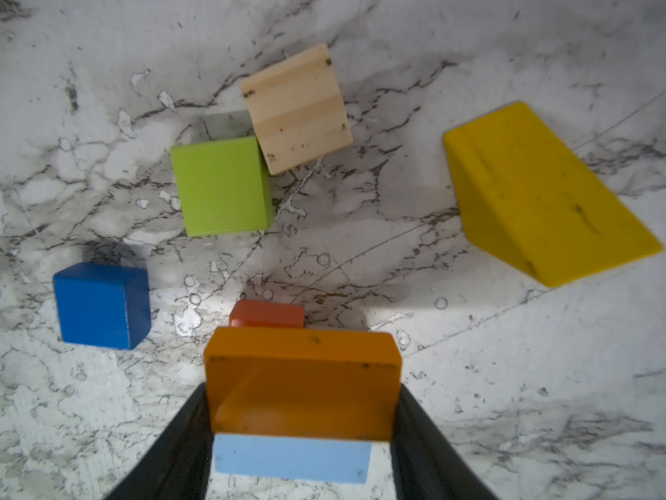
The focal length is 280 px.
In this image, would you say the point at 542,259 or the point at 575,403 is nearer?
the point at 542,259

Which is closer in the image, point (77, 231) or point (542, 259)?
point (542, 259)

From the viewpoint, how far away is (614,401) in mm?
145

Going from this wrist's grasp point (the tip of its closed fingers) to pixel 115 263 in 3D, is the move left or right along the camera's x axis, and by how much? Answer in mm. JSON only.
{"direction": "left", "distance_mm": 84}

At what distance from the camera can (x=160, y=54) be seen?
0.092 m

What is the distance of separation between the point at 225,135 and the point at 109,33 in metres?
0.051

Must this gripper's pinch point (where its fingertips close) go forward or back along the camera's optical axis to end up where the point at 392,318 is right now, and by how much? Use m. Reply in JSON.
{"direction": "forward", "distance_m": 0.032}

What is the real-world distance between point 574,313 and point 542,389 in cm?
3.7

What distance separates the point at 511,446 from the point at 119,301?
19.1 cm

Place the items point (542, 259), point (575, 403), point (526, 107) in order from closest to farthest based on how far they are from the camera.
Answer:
point (542, 259) → point (526, 107) → point (575, 403)

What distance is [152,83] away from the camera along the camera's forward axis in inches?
3.72

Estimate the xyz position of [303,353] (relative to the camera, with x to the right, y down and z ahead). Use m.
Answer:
(-0.009, 0.028, 0.083)

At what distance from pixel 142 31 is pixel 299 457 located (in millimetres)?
156

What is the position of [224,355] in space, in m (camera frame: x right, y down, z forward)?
(-0.032, 0.029, 0.080)

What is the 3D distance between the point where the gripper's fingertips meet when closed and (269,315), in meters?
0.032

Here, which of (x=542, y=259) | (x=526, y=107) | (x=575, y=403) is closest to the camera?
(x=542, y=259)

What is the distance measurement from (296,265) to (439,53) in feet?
0.292

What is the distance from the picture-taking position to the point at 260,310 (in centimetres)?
11.4

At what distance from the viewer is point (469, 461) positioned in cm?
15.2

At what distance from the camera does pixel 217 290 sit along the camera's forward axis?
0.391 feet

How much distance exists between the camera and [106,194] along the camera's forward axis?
105 mm

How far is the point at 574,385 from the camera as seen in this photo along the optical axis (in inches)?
5.57

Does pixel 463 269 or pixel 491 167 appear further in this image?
pixel 463 269

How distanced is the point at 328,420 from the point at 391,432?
2.0 centimetres

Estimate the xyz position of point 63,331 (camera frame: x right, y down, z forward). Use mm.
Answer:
(-112, 31, 104)

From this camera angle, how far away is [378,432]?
0.089m

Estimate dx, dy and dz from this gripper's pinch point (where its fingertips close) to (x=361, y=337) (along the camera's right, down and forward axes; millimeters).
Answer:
(20, -22, -4)
